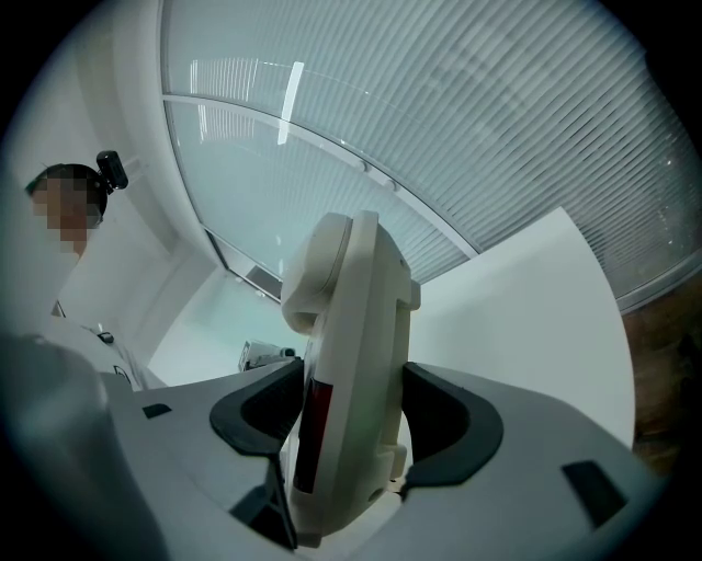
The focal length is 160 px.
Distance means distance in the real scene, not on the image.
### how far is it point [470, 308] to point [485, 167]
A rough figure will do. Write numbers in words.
thirty-four centimetres

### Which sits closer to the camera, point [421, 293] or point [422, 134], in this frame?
point [422, 134]

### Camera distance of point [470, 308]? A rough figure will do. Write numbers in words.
thirty-five centimetres

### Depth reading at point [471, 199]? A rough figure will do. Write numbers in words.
thirty-six centimetres

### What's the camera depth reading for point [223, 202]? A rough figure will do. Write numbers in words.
seventy-eight centimetres

